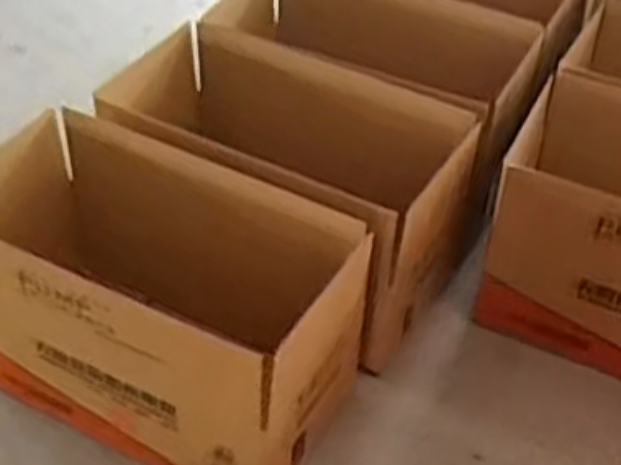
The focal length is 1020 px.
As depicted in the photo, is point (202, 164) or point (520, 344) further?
point (520, 344)

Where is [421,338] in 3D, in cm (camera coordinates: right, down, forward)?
(11.5, 10.9, 104.3)

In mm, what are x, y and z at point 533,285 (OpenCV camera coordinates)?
(219, 52, 993)

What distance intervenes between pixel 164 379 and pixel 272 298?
22.3 centimetres

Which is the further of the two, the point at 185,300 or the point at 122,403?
the point at 185,300

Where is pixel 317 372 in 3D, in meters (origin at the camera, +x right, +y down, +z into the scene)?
(0.006, 0.120, 0.865)

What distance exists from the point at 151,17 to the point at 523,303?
0.75m

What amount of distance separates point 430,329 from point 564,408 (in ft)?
0.51

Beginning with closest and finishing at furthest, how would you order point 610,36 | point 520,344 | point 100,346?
point 100,346, point 520,344, point 610,36

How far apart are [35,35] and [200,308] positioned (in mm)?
572

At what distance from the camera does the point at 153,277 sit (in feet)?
3.46

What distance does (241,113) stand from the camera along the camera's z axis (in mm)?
1127

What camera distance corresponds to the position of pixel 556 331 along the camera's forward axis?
102.1cm

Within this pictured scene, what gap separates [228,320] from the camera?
1078 millimetres

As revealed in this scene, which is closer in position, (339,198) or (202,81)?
(339,198)

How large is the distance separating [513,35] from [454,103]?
16.3 cm

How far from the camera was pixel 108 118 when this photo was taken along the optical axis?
95.2cm

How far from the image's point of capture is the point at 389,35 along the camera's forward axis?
1.16 metres

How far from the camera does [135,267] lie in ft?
3.46

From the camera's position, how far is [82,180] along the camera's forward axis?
98.2 centimetres

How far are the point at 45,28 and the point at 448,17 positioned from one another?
0.62 metres

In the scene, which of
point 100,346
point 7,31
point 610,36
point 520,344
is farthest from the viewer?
point 7,31

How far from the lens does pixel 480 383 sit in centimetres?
100.7
